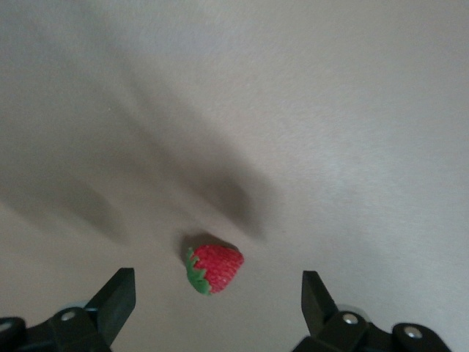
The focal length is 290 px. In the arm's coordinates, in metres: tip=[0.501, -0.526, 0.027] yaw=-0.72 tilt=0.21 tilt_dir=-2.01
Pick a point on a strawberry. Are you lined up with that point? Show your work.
Strawberry: at (212, 265)
Where the gripper would land: (218, 280)
Error right in the picture ≈ -0.004 m
Error up in the picture ≈ 0.009 m
Picture right, in the arm's axes = (cos(yaw), sin(yaw)) = (cos(-0.72), sin(-0.72)) = (0.752, -0.659)
Picture up, in the arm's axes = (-sin(yaw), cos(yaw)) = (0.659, 0.752)
Move = error right * picture right + error up * picture up = -0.004 * (0.752, -0.659) + 0.009 * (0.659, 0.752) = (0.003, 0.009) m
Target = tip + move = (0.501, -0.526) + (0.003, 0.009) = (0.504, -0.517) m
Length of the move = sqrt(0.003^2 + 0.009^2) = 0.009 m
Lined up (within 0.02 m)? 0.009 < 0.02, so yes
